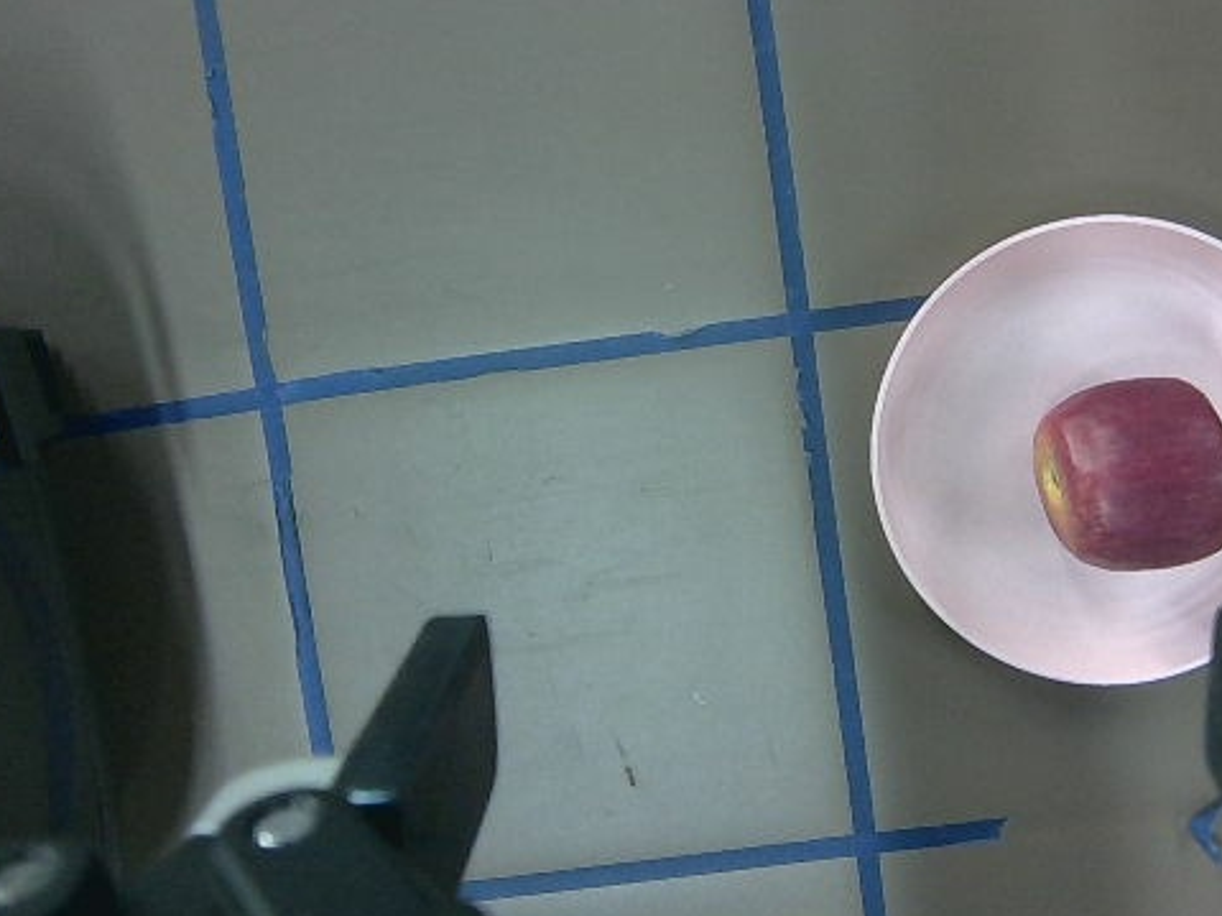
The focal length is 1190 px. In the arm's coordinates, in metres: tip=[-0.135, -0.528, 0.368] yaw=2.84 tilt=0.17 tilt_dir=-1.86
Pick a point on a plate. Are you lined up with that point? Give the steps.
Plate: pixel (998, 562)
Going straight down, the gripper lands at: (811, 409)
Error right in the picture ≈ 0.081 m
Error up in the picture ≈ -0.067 m
Picture right, in the arm's axes = (cos(yaw), sin(yaw)) = (cos(2.84), sin(2.84)) = (-0.955, 0.297)
Picture up, in the arm's axes = (-sin(yaw), cos(yaw)) = (-0.297, -0.955)
Move = error right × picture right + error up × picture up = 0.081 × (-0.955, 0.297) + (-0.067) × (-0.297, -0.955) = (-0.057, 0.088) m
New position = tip + move = (-0.135, -0.528) + (-0.057, 0.088) = (-0.192, -0.440) m
Length of the move = √((-0.057)² + 0.088²) = 0.105 m
Lined up (within 0.02 m)? 0.105 ≥ 0.02, so no
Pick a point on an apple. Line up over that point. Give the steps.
Apple: pixel (1144, 475)
Going straight down, the gripper lands at: (811, 409)
Error right in the picture ≈ 0.122 m
Error up in the picture ≈ -0.020 m
Picture right, in the arm's axes = (cos(yaw), sin(yaw)) = (cos(2.84), sin(2.84)) = (-0.955, 0.297)
Picture up, in the arm's axes = (-sin(yaw), cos(yaw)) = (-0.297, -0.955)
Move = error right × picture right + error up × picture up = 0.122 × (-0.955, 0.297) + (-0.020) × (-0.297, -0.955) = (-0.111, 0.055) m
New position = tip + move = (-0.135, -0.528) + (-0.111, 0.055) = (-0.246, -0.473) m
Length of the move = √((-0.111)² + 0.055²) = 0.124 m
Lined up already (within 0.02 m)? 0.124 ≥ 0.02, so no
